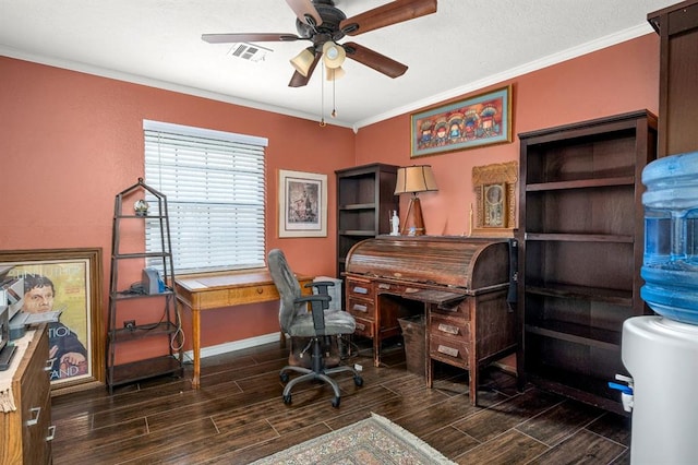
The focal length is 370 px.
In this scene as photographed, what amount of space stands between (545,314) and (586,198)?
930 mm

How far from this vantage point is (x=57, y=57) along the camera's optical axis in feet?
9.00

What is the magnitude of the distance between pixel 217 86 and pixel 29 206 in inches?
68.9

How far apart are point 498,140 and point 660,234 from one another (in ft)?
5.82

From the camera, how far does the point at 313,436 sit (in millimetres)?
2156

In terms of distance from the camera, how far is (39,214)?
275cm

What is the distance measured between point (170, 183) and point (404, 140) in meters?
2.41

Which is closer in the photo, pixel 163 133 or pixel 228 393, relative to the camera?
pixel 228 393

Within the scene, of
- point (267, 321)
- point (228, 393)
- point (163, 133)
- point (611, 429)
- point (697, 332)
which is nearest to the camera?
point (697, 332)

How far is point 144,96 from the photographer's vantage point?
317cm

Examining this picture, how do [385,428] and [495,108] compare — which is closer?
[385,428]

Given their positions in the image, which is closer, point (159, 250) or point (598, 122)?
point (598, 122)

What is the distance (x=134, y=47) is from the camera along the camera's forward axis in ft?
8.51

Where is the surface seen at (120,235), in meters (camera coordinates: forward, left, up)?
(3.07, 1.92, -0.02)

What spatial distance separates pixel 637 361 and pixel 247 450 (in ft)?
6.20

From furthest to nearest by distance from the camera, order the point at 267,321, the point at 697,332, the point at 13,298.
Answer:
the point at 267,321, the point at 13,298, the point at 697,332

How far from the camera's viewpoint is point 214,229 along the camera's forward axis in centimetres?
360

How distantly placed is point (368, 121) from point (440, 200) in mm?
1457

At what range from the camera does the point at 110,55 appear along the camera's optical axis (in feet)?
8.89

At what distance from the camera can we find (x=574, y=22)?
2303 millimetres

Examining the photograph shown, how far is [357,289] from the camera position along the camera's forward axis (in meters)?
3.51

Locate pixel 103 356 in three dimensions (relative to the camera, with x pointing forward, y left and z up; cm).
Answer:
(294, 198, -99)

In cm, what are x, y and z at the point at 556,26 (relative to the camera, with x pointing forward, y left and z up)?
(235, -134, 132)
